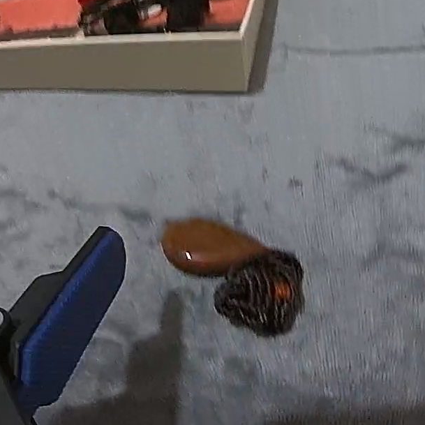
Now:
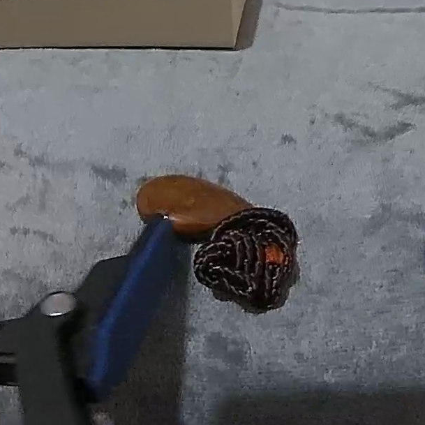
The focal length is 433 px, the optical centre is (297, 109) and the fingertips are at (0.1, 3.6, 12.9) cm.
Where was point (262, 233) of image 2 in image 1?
[272, 271]
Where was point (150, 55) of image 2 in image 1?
[169, 101]
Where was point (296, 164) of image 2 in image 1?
[303, 205]
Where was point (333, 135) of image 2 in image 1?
[336, 178]
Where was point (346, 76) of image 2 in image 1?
[349, 119]
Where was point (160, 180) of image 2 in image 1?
[183, 222]
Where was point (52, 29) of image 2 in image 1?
[76, 75]
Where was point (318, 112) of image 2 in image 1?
[323, 156]
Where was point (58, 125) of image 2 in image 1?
[86, 169]
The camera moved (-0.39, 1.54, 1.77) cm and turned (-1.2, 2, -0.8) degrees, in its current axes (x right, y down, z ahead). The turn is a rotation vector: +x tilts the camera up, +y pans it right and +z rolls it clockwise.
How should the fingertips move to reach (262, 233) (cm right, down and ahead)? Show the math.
Same point in image 1: (272, 271)
Lens distortion: too large to triangulate
Depth by eye ~ 11.9 cm
Right of the camera = (x - centre x) * depth / focal length = (262 - 297) * 11.9 / 433 = -1.0 cm
Down from the camera = (y - centre y) * depth / focal length = (233 - 109) * 11.9 / 433 = 3.4 cm
Offset = (right, down, depth) - fingertips = (-1.0, 3.4, 11.9) - (0.1, 3.6, 12.9) = (-1.1, -0.2, -1.0) cm
Between the fingers? yes
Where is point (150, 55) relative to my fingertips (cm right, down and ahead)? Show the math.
Same point in image 1: (169, 101)
Lens distortion: small
Without the rotation = (169, 101) rotated by (1.2, -2, 0.8) degrees = (152, 90)
Shift in y = 90 - 55 = 35 px
Pixels from centre = 90 - 109 = -19 px
Depth = (focal length * move down - pixels from centre * move ahead) / shift = (433 * 1.54 - (-19) * 1.77) / 35 = (666.82 - (-33.63)) / 35 = 700.45 / 35 = 20.0 cm
Right of the camera ~ -7.1 cm
Down from the camera ~ -2.6 cm
Offset = (right, down, depth) - fingertips = (-7.1, -2.6, 20.0) - (0.1, 3.6, 12.9) = (-7.2, -6.2, 7.1) cm
Between the fingers? no
